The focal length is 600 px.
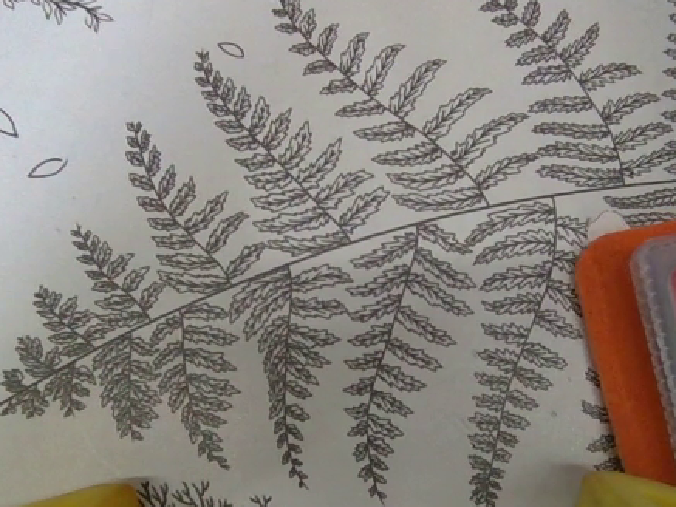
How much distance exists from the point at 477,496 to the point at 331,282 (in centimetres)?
4.2

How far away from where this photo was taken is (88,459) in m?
0.096

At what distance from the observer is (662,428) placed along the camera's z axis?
9.0cm

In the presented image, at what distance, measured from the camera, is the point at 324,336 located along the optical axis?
0.100 m

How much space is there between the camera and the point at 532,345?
99mm

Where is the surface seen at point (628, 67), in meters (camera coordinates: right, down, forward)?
(0.053, -0.034, 0.111)

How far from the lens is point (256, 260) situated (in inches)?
4.07

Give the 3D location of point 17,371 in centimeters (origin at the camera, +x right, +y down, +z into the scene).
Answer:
(-5.3, 2.0, 9.9)

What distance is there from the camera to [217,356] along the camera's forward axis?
0.327 ft

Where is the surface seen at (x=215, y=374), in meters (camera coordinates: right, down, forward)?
(-0.020, 0.020, 0.099)

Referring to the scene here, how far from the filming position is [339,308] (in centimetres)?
10.1

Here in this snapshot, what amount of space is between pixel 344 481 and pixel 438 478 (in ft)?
0.050

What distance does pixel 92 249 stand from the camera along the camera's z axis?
104mm

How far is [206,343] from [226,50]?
54 millimetres

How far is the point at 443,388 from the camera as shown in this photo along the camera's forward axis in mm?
98

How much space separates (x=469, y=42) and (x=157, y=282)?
7.1 centimetres

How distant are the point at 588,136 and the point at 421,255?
1.48 inches
